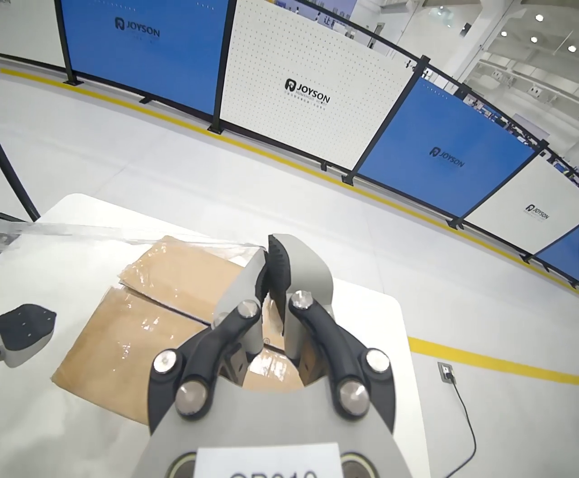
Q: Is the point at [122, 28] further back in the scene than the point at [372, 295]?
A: Yep
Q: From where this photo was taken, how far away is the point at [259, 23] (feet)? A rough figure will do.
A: 5
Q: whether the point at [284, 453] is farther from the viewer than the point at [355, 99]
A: Nope
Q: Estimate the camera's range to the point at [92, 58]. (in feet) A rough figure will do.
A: 6
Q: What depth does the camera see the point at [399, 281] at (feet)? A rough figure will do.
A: 5
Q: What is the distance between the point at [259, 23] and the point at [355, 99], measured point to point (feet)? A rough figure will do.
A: 3
